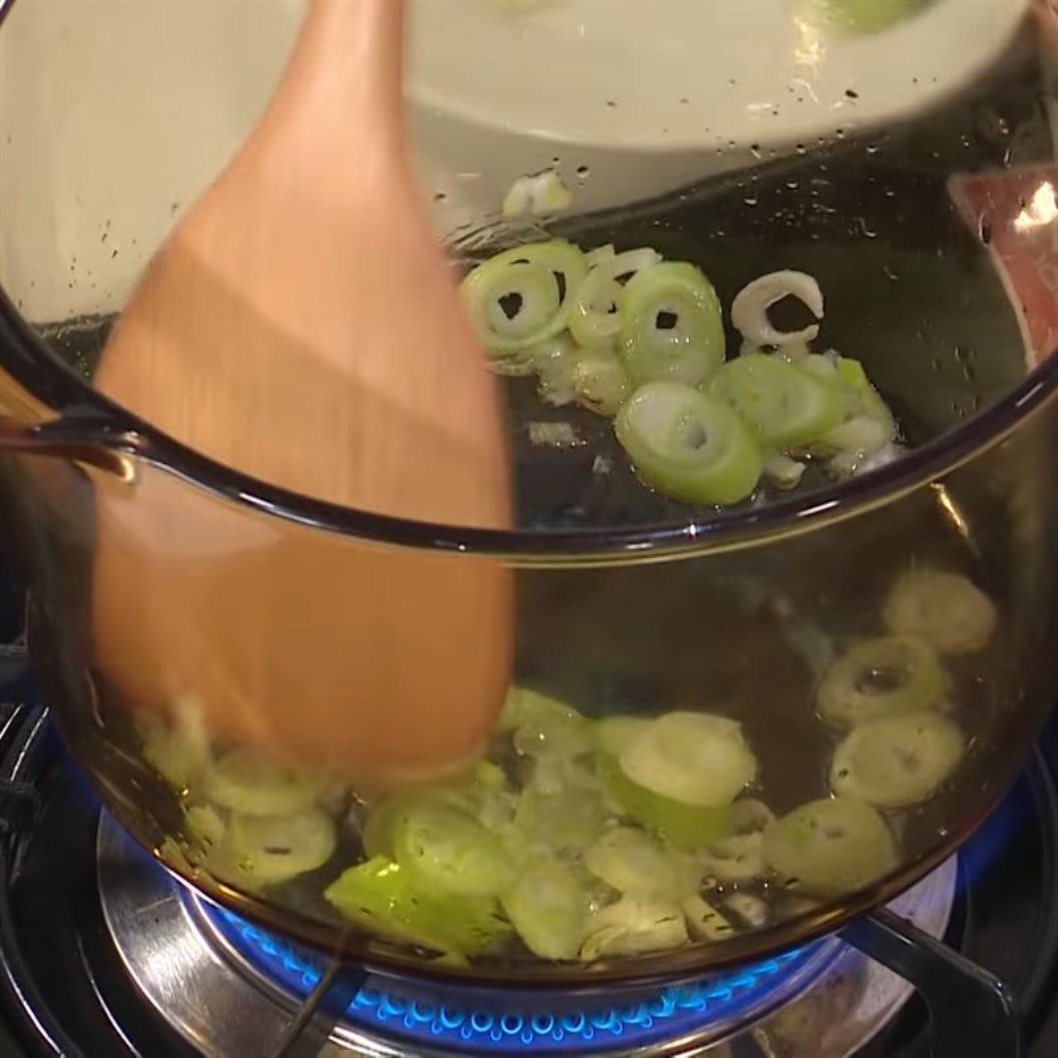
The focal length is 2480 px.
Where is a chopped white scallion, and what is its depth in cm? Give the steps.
Pixel: (769, 296)
Edge pixels: (733, 323), (820, 291)
Span in pixels = √((820 − 733)² + (323 − 291)²) = 93 px
Real span ≈ 1.8 cm
Depth = focal length × real span ÷ span in pixels = 2480 × 1.8 ÷ 93 = 48.0 cm
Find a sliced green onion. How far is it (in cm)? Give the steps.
Pixel: (414, 909)
Edge pixels: (331, 884), (505, 935)
Span in pixels = √((505 − 331)² + (935 − 884)²) = 181 px
Real span ≈ 2.6 cm
Depth = focal length × real span ÷ span in pixels = 2480 × 2.6 ÷ 181 = 35.6 cm
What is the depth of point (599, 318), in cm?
46.3
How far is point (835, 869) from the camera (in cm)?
35.5
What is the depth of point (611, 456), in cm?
45.3
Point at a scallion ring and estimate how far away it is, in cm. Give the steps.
Pixel: (688, 445)
Edge pixels: (624, 404), (755, 486)
Span in pixels = √((755 − 624)² + (486 − 404)²) = 155 px
Real span ≈ 2.7 cm
Depth = focal length × real span ÷ span in pixels = 2480 × 2.7 ÷ 155 = 43.2 cm
